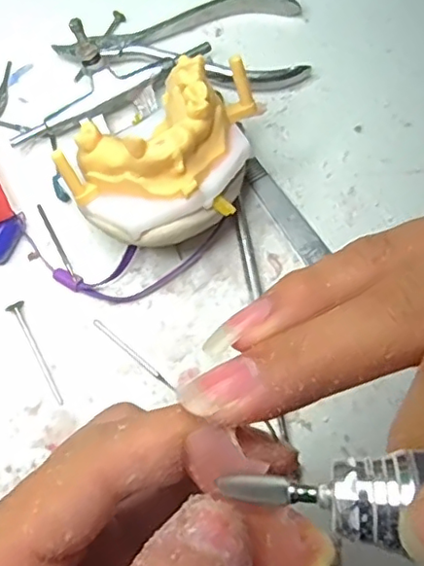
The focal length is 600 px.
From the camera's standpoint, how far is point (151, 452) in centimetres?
12.8

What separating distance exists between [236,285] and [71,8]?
17.0 centimetres

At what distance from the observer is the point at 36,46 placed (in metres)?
0.29

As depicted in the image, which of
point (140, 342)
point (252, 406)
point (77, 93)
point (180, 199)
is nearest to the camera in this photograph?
point (252, 406)

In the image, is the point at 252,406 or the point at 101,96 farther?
the point at 101,96

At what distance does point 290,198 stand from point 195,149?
7.0 centimetres

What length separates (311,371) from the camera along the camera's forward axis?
12.5cm

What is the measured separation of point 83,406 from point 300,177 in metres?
0.14

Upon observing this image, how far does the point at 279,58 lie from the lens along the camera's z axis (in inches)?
11.48

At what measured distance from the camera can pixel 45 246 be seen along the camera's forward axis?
25.8cm

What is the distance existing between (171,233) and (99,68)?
0.10 m

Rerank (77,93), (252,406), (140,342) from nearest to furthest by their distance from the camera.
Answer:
1. (252,406)
2. (140,342)
3. (77,93)

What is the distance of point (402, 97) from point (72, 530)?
0.24 metres

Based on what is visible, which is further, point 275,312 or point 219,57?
point 219,57

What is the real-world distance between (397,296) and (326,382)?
0.02 metres

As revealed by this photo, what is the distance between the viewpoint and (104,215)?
0.23 m

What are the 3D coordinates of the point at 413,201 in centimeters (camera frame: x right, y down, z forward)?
(8.9, -3.7, 27.5)

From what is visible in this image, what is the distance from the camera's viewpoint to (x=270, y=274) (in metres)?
0.26

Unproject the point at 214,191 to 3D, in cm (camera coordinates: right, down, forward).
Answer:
(0.1, -3.4, 21.9)

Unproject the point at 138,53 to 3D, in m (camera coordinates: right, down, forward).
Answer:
(-0.035, -0.112, 0.280)

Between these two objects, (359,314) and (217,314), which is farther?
(217,314)

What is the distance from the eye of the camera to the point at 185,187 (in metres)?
0.21

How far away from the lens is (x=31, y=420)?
9.45 inches
